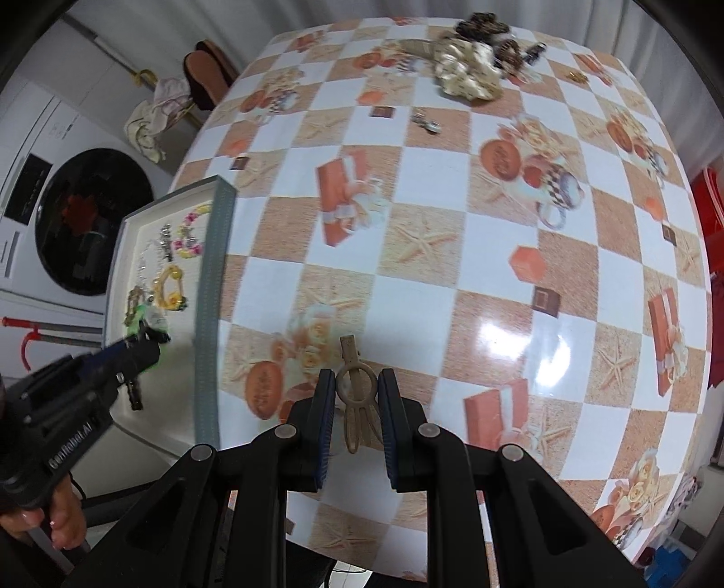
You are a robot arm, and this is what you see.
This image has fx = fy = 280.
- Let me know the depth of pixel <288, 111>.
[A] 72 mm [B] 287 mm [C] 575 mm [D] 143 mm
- B
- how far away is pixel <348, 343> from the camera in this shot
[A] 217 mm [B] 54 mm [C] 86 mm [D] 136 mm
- D
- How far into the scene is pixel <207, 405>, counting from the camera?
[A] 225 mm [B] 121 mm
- A
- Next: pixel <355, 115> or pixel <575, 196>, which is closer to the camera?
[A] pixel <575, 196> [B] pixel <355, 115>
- A
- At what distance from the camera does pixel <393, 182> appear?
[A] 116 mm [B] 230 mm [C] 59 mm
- B
